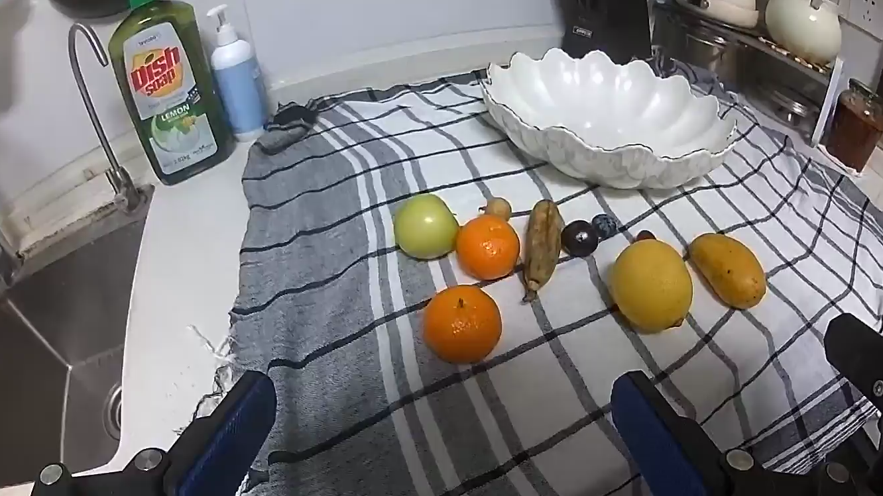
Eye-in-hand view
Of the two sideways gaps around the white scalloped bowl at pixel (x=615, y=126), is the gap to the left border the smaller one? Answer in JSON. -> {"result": "no"}
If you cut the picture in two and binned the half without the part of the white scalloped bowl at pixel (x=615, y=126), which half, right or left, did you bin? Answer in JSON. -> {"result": "left"}
